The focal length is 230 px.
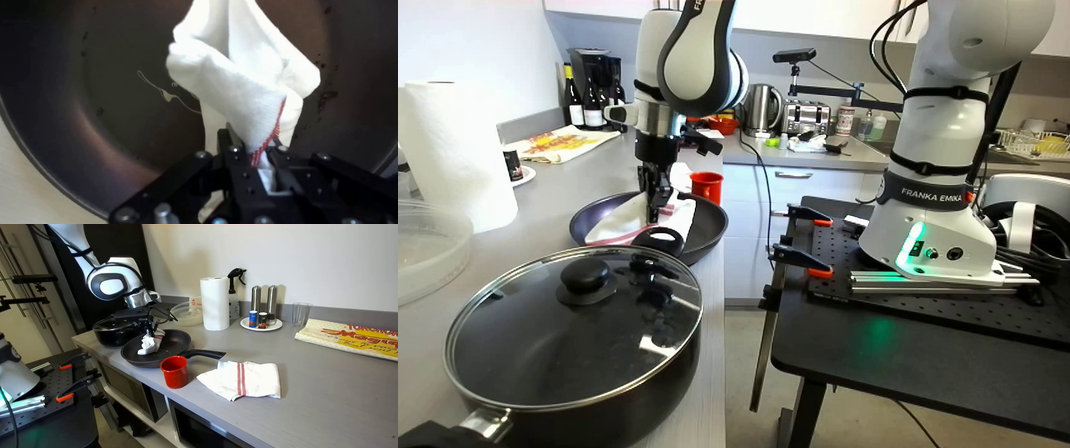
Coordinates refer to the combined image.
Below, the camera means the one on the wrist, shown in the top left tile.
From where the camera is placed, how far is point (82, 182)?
22.7cm

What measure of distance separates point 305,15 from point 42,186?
33.8 centimetres

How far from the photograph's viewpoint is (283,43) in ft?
0.442

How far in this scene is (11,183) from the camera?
28.6 centimetres

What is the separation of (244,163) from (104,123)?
0.175 meters

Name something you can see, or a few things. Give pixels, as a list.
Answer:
- thin pale thread (167,96)

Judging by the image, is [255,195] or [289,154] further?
[289,154]

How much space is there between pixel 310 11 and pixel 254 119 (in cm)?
11.5

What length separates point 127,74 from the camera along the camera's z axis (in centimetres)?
21.7

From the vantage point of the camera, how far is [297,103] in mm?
144

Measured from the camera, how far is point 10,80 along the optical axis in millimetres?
182

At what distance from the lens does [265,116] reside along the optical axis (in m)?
0.130

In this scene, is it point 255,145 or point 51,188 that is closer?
point 255,145

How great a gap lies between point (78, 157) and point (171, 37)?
0.483ft

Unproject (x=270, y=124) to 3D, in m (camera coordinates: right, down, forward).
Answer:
(0.040, 0.007, 0.131)

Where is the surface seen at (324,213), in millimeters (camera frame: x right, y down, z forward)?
(41, 33, 76)

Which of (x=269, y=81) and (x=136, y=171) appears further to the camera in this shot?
(x=136, y=171)

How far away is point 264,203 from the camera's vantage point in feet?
0.263
